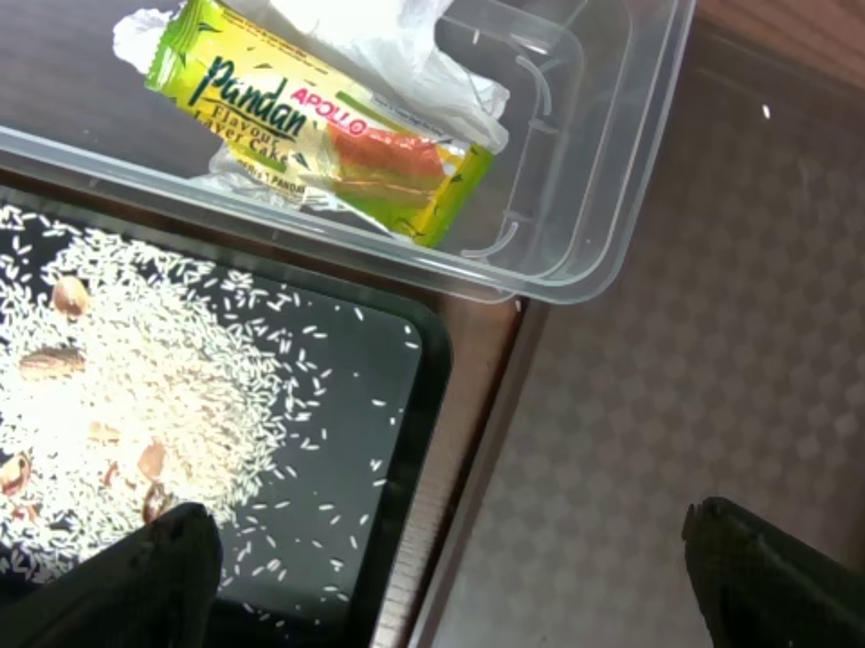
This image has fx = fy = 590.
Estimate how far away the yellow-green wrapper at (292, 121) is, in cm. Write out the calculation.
Physical size ≈ 13.3 cm
Edges: (159, 48), (457, 213)
Apparent size = √((457 − 159)² + (213 − 48)²) = 341 px
Depth = focal length × physical size / apparent size = 590 × 13.3 / 341 = 23.0 cm
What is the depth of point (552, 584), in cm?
30.4
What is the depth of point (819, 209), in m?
0.31
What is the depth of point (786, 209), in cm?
31.0
